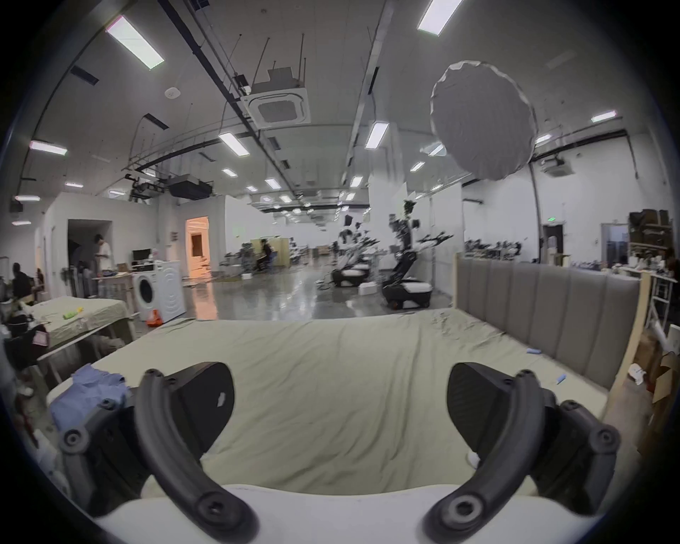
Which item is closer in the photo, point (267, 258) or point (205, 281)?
point (205, 281)

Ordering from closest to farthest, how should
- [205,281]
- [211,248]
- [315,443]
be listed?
[315,443] → [205,281] → [211,248]

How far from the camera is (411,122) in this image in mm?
5361

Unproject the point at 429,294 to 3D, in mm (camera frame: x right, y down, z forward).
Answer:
(1249, 301, 2627)

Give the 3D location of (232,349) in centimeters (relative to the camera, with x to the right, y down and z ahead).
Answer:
(-48.1, 34.4, 78.0)

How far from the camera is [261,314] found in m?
2.698

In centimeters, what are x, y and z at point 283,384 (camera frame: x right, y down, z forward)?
(-18.1, 35.9, 56.7)

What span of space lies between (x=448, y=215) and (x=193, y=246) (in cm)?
850.7

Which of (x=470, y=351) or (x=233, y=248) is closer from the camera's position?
(x=470, y=351)

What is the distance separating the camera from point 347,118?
5.395 metres

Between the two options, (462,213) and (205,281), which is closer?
(462,213)

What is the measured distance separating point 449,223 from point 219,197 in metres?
7.376

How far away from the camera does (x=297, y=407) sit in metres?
0.465

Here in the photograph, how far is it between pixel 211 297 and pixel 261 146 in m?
3.947

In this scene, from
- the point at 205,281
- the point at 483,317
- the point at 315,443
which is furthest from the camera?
the point at 205,281

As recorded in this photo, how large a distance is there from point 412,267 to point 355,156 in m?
5.094

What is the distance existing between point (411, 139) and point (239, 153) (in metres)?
6.181

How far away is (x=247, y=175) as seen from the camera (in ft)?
25.032

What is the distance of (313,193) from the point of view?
8.238 meters

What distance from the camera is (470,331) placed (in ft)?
2.737

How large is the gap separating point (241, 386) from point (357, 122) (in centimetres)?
583.9

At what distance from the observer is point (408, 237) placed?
265.1 centimetres

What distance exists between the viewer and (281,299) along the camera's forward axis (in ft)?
11.751
